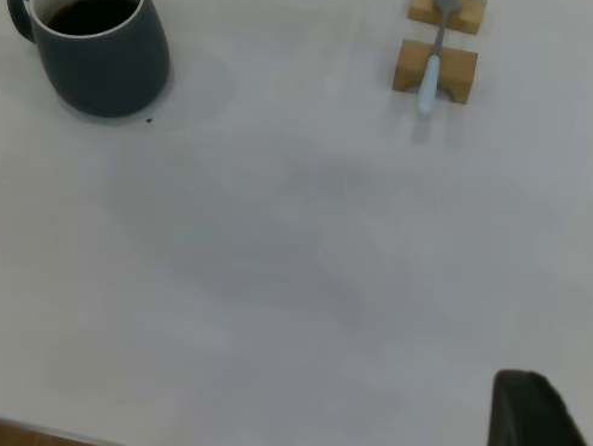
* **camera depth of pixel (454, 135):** 56.0 cm
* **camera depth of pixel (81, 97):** 54.1 cm
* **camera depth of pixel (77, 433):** 45.2 cm
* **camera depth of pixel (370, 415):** 46.1 cm
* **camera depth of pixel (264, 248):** 51.3 cm
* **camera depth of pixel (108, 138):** 55.1 cm
